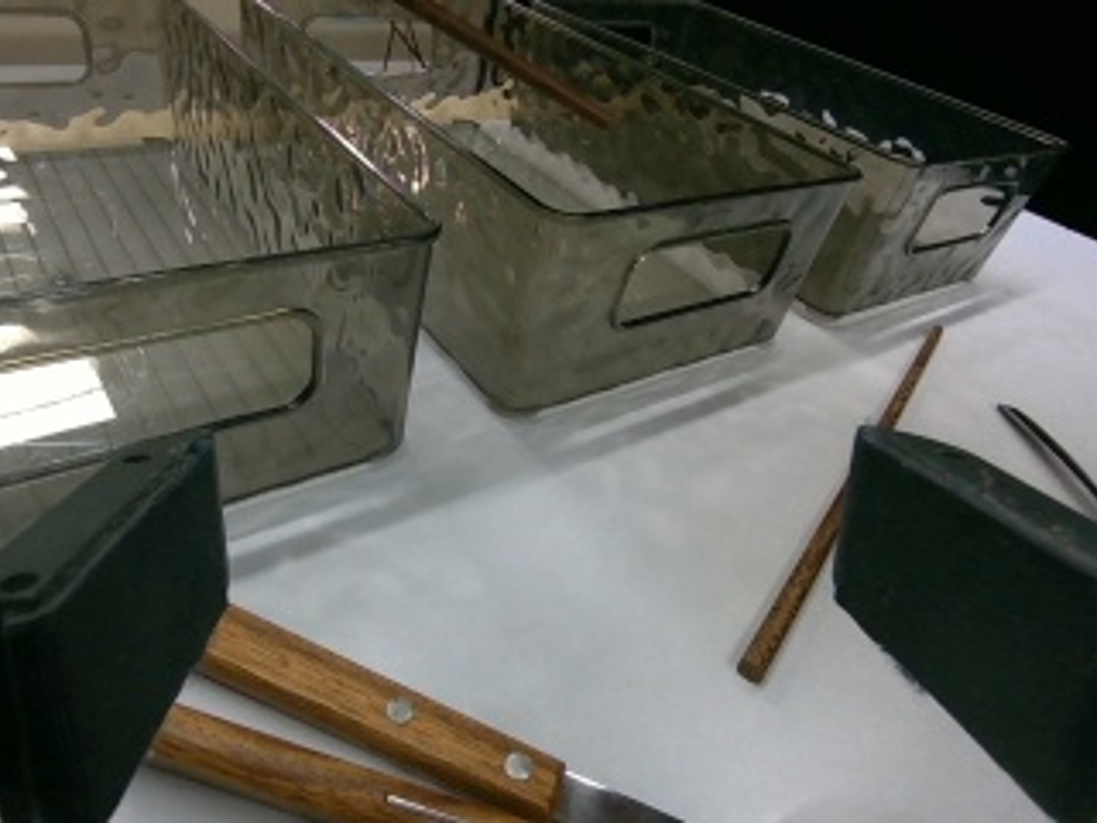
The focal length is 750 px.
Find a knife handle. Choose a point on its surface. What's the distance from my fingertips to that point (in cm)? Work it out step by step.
Where the fingertips would meet: pixel (535, 461), depth ~ 11.4 cm
Knife handle: pixel (262, 660), depth ~ 16.3 cm
Ahead = object depth - fingertip depth = 16.3 - 11.4 = 4.9 cm
Right of the fingertips ~ -5.6 cm
Down from the fingertips ~ 4.7 cm
Straight-line distance = sqrt(ahead**2 + right**2 + down**2) = sqrt(4.9**2 + (-5.6)**2 + 4.7**2) = 8.8 cm
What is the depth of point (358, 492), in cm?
22.0
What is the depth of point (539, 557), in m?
0.212
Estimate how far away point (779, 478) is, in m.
0.255
